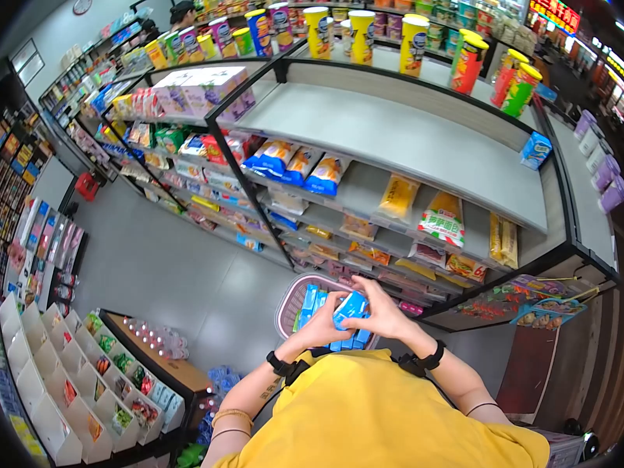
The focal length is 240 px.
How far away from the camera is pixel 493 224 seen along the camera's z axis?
579mm

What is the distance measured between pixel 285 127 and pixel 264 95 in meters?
0.213

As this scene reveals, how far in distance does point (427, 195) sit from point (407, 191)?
0.261 feet

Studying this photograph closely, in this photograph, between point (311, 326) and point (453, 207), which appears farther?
point (453, 207)

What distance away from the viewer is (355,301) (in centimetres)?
49.8

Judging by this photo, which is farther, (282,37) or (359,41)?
(282,37)

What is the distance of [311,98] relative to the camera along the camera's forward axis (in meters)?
0.649

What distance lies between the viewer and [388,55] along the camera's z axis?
0.638 m

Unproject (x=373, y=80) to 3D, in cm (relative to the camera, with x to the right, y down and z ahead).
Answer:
(18.7, -47.1, 61.1)

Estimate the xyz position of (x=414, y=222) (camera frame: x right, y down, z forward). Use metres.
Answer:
(0.285, -0.031, 0.625)

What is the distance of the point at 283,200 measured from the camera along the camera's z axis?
2.840 feet

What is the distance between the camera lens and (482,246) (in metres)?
0.577

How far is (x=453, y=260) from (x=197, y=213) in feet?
5.386

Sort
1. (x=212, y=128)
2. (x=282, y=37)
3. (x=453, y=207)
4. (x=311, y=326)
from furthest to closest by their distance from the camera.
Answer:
1. (x=282, y=37)
2. (x=453, y=207)
3. (x=212, y=128)
4. (x=311, y=326)

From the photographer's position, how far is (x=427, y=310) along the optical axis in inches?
51.65

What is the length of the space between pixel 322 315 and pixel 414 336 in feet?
0.655

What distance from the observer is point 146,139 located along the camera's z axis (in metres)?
0.898

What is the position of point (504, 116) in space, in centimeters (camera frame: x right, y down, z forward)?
(57.3, -35.2, 47.9)

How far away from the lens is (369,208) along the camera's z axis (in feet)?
2.161

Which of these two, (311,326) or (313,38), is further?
(313,38)

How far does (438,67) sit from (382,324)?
0.845 m

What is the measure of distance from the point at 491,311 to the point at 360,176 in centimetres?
74.3

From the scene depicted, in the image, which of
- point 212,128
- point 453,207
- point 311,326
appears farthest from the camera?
point 453,207
